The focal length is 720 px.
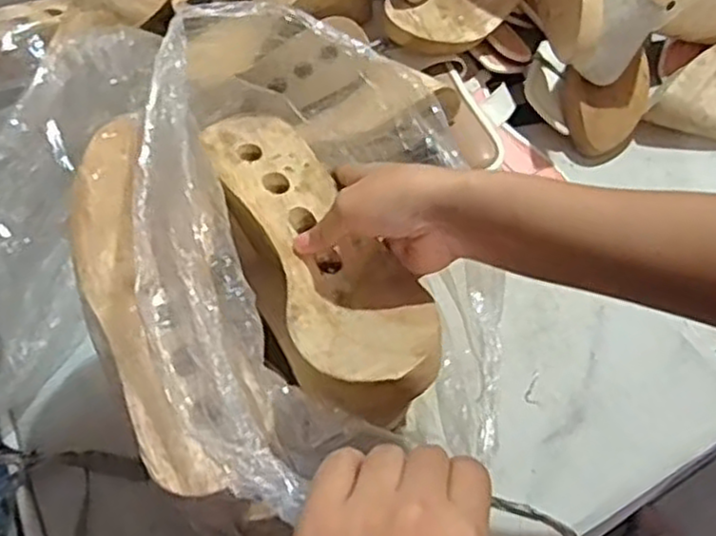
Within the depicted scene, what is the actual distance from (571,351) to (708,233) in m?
0.283

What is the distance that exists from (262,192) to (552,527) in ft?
1.046

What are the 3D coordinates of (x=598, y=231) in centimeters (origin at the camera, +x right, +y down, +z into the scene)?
(12.0, -1.8, 34.7)

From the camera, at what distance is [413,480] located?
0.297m

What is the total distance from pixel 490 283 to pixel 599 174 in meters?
0.346

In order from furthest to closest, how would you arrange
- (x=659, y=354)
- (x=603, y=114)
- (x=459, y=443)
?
(x=603, y=114), (x=659, y=354), (x=459, y=443)

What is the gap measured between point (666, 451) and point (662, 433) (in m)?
0.014

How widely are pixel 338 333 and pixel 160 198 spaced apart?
0.117 m

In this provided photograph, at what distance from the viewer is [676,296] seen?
0.344 metres

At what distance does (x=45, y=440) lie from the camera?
60.6 centimetres

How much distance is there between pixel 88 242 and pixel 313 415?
0.588ft

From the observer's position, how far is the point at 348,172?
1.517 ft

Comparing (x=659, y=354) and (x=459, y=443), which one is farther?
(x=659, y=354)

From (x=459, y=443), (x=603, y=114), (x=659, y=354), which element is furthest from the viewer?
(x=603, y=114)

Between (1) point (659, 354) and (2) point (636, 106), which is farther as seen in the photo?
(2) point (636, 106)

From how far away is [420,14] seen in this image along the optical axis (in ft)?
2.132

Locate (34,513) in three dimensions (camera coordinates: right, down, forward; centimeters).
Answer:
(-22.8, 17.3, 60.4)

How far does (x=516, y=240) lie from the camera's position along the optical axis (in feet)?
1.209

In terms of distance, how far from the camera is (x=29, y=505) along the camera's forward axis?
0.606m

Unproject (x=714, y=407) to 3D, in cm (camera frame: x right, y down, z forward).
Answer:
(29.0, 11.4, 56.7)

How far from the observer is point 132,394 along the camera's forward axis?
0.403m

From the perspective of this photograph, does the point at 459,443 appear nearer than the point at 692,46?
Yes

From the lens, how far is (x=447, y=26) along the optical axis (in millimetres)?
655
